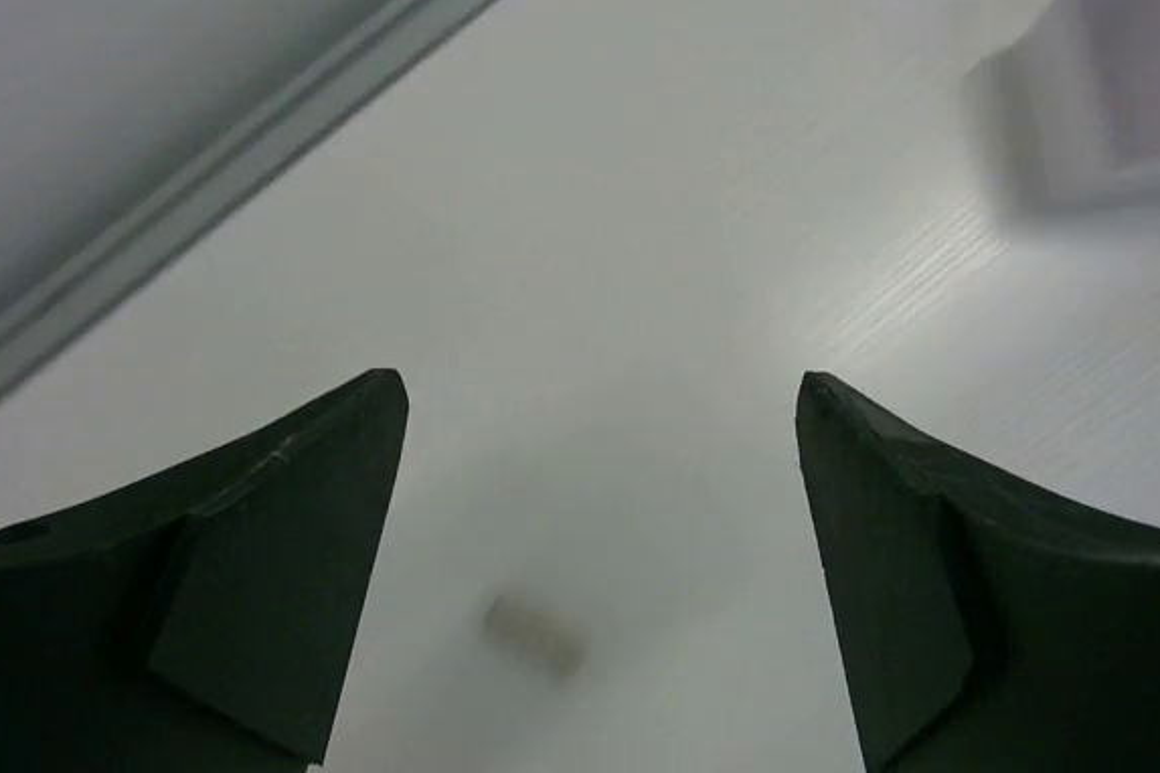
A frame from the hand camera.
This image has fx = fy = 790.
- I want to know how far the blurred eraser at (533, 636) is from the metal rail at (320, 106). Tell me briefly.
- I get 12.9 inches.
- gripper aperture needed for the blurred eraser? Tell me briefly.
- 1.2 inches
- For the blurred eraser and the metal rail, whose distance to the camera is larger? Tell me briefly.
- The metal rail, it's more distant.
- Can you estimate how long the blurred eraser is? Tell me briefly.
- About 2.3 inches.
